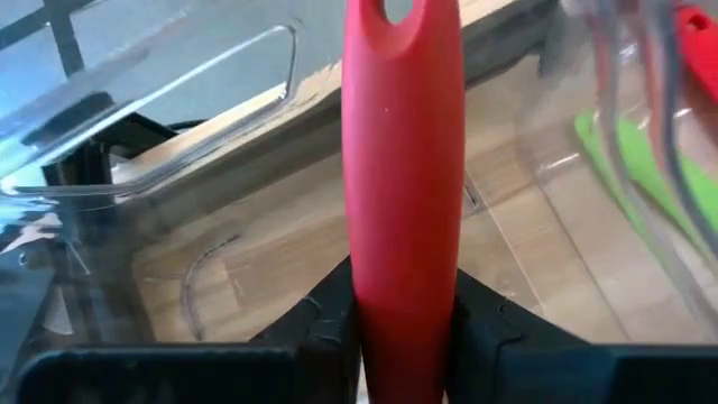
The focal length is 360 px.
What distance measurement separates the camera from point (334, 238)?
166 millimetres

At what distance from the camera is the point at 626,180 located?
0.488 ft

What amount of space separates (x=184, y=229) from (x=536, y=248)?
16.4 cm

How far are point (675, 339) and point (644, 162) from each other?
0.072m

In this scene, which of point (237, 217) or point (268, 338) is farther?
point (237, 217)

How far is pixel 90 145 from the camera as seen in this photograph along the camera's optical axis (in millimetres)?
163

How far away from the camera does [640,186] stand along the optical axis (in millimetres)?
146

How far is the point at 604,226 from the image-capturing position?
15.1 cm

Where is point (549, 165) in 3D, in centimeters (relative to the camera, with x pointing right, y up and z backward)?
(8.1, 1.7, -15.6)

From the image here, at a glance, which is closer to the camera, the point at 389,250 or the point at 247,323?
the point at 389,250

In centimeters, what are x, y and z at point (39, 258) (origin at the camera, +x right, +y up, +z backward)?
(-14.3, -2.4, -15.9)

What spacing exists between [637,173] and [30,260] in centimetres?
26.2

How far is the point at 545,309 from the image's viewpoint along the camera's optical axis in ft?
0.496

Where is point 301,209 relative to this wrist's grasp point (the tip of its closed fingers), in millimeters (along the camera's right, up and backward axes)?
(-39, 17, -61)

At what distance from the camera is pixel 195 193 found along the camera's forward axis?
0.563 ft

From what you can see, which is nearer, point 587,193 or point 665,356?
point 665,356

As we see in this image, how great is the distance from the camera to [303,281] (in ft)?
0.548

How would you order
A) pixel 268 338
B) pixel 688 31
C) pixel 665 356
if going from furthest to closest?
pixel 688 31 → pixel 268 338 → pixel 665 356

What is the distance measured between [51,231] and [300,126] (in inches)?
4.67

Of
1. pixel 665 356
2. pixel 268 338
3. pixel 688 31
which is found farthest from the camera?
pixel 688 31

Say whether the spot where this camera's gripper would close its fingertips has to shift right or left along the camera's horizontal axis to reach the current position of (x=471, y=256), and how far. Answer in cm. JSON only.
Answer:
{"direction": "right", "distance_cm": 3.7}

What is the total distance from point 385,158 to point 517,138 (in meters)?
0.120

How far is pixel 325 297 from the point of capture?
0.076 m

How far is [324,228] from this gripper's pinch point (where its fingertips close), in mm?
65

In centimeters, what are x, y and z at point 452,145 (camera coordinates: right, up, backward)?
(1.5, 1.0, -6.1)

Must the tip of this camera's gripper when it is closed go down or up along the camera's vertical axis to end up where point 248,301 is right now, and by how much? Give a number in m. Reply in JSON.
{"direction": "down", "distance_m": 0.026}
